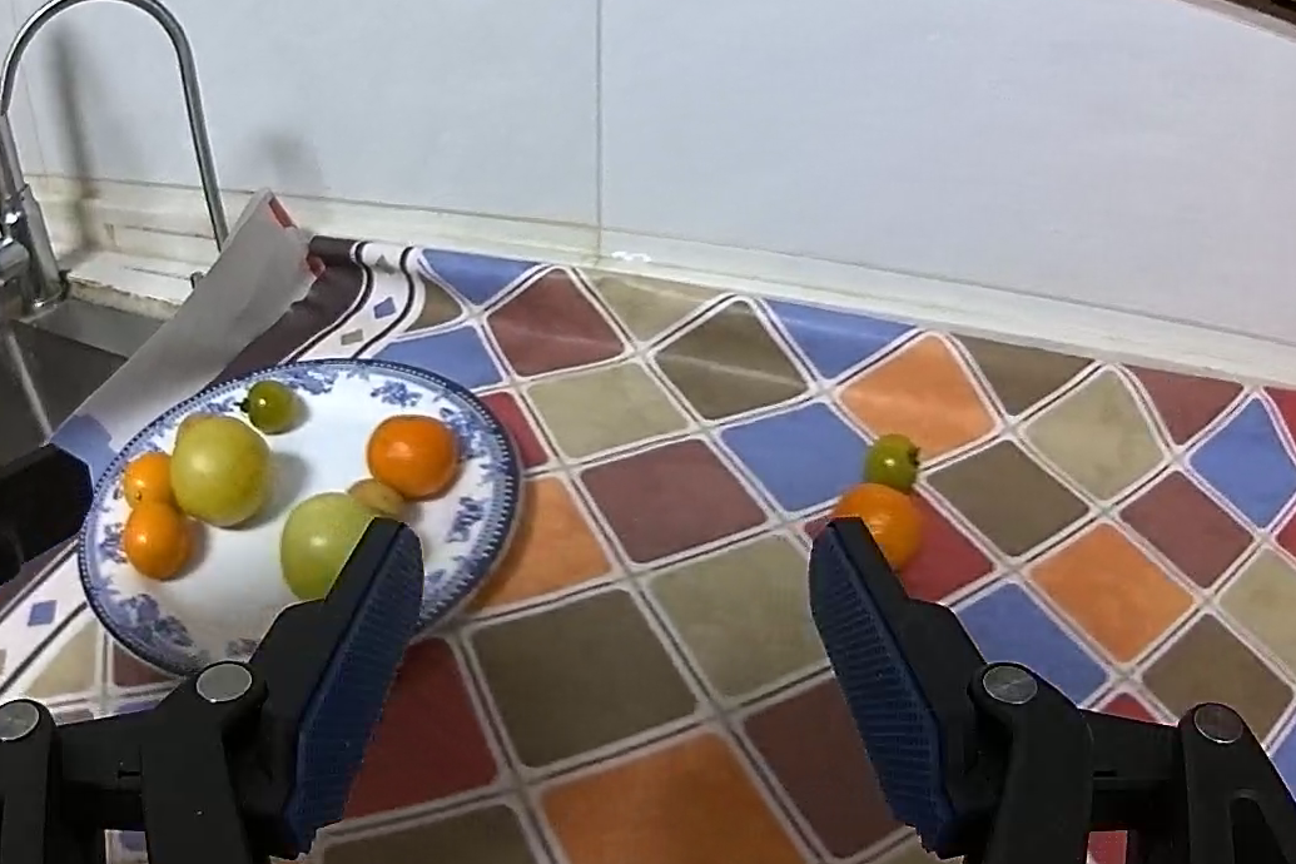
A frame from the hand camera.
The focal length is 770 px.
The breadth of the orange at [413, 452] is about 0.039 m.
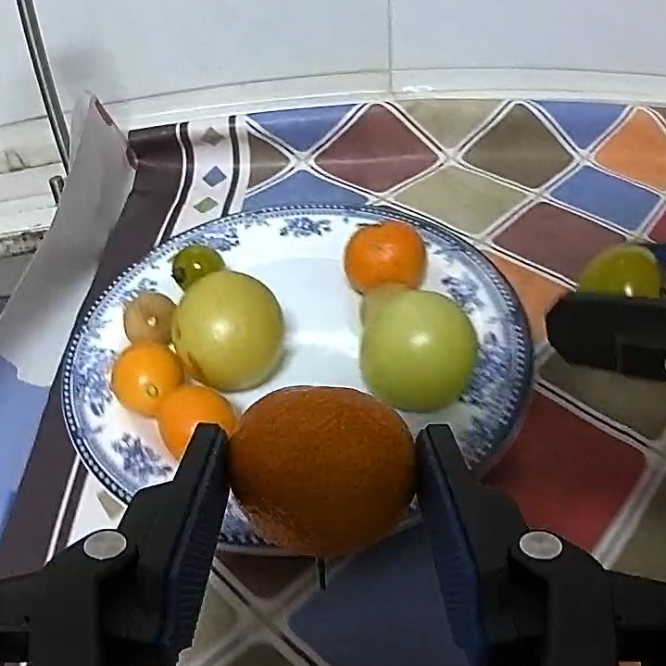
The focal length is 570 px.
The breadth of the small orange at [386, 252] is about 0.039 m.
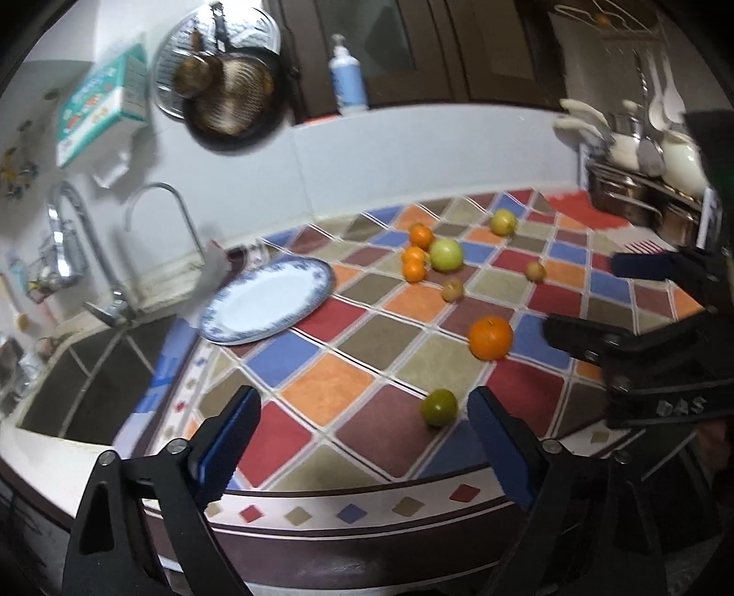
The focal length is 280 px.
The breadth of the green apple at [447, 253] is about 0.045 m.
